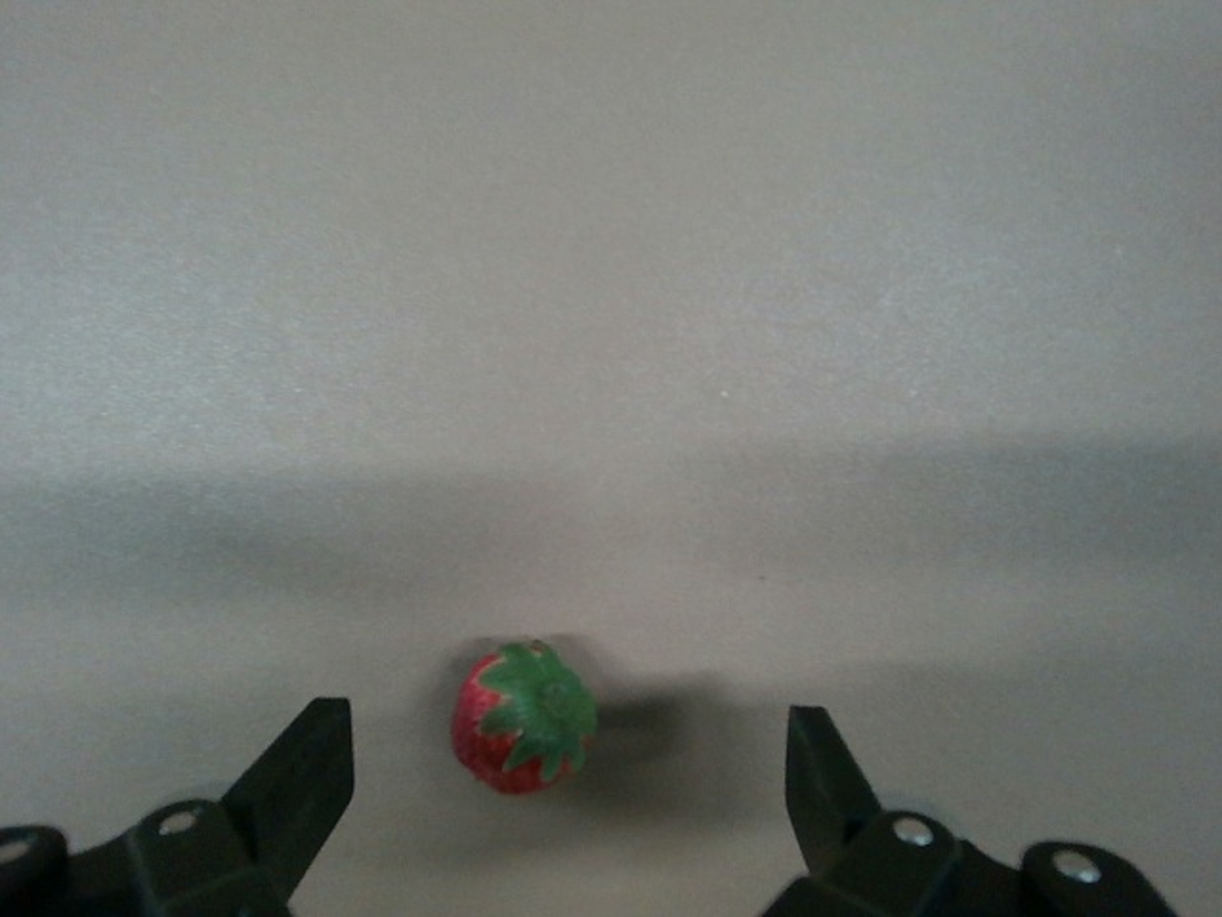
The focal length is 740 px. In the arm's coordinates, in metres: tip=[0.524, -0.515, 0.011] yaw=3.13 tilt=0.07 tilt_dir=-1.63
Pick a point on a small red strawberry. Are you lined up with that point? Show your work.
Small red strawberry: pixel (524, 721)
Going straight down, the gripper lands at: (570, 746)
Gap right in the picture ≈ -0.008 m
Gap up in the picture ≈ 0.011 m
Picture right, in the arm's axes = (cos(yaw), sin(yaw)) = (cos(3.13), sin(3.13)) = (-1.000, 0.012)
Picture up, in the arm's axes = (-sin(yaw), cos(yaw)) = (-0.012, -1.000)
Move = gap right × picture right + gap up × picture up = -0.008 × (-1.000, 0.012) + 0.011 × (-0.012, -1.000) = (0.008, -0.011) m
New position = tip + move = (0.524, -0.515) + (0.008, -0.011) = (0.532, -0.526) m
Distance to move = √(0.008² + (-0.011)²) = 0.014 m
Lined up (within 0.02 m)? 0.014 < 0.02, so yes
